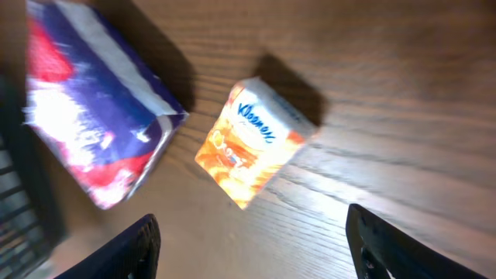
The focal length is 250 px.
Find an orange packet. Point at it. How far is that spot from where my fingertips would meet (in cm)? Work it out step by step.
Where the fingertips would meet: pixel (245, 230), depth ≈ 9.5 cm
Orange packet: pixel (260, 131), depth ≈ 14.3 cm
Ahead = object depth − fingertip depth = 14.3 − 9.5 = 4.8 cm
Right of the fingertips ≈ 0.9 cm
Down from the fingertips ≈ -3.9 cm
Straight-line distance = √(ahead² + right² + down²) = √(4.8² + 0.9² + (-3.9)²) = 6.2 cm
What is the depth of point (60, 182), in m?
0.411
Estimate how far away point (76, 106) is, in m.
0.177
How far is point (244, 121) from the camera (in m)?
0.148
